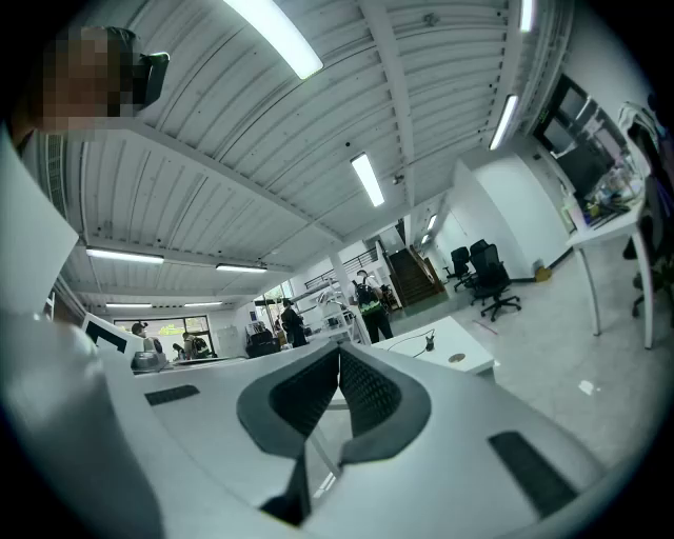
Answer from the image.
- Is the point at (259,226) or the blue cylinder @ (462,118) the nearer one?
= not in view
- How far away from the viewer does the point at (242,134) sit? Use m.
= 1.18
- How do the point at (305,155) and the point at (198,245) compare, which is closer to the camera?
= point at (305,155)
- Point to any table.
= (463,342)
